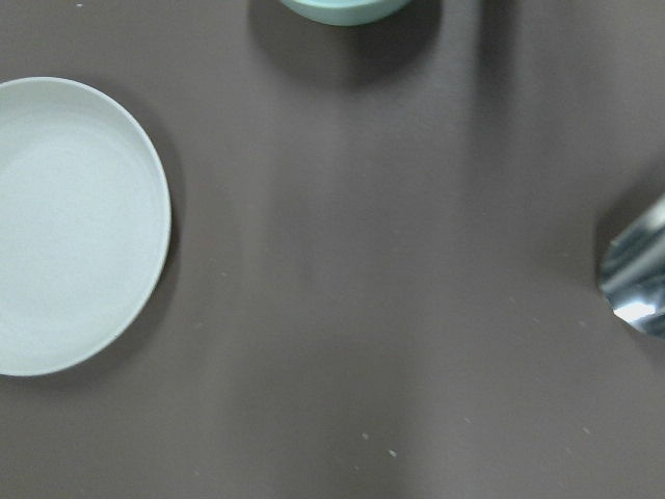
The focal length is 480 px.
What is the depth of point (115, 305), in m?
0.331
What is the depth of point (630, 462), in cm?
28.5
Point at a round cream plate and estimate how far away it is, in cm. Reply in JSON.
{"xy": [73, 222], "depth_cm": 34.3}
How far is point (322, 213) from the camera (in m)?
0.321
